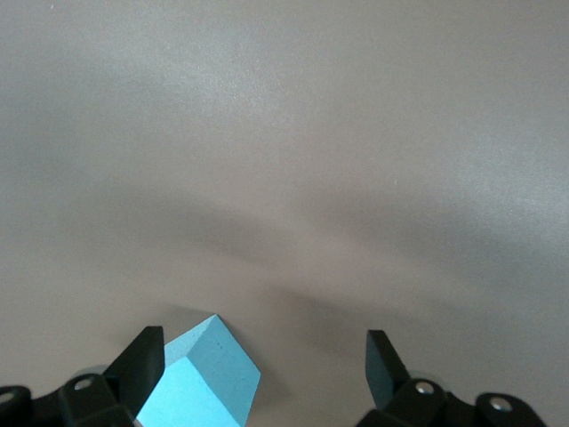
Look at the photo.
Q: Fingertips to the light blue block at (206, 389), what's the distance?
A: 7.8 cm
